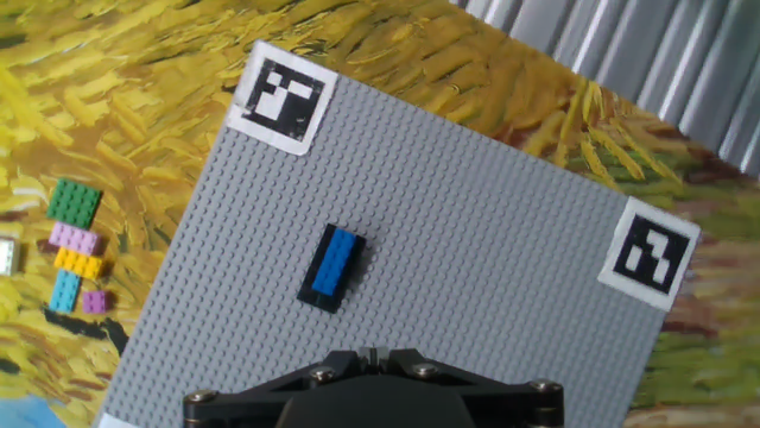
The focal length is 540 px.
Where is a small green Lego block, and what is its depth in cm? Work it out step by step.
Position in the image: (75, 201)
Edge pixels: (52, 196), (94, 210)
Span in the image = √((94 - 52)² + (210 - 196)²) = 44 px
Real span ≈ 3.3 cm
Distance from the camera = focal length · real span / span in the image = 540 · 3.3 / 44 = 40.5 cm
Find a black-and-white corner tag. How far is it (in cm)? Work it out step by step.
Position in the image: (656, 238)
Edge pixels: (632, 295), (666, 212)
Span in the image = √((666 - 632)² + (295 - 212)²) = 90 px
Real span ≈ 7.2 cm
Distance from the camera = focal length · real span / span in the image = 540 · 7.2 / 90 = 43.2 cm
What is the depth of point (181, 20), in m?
0.411
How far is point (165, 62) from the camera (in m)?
0.410
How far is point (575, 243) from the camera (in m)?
0.429
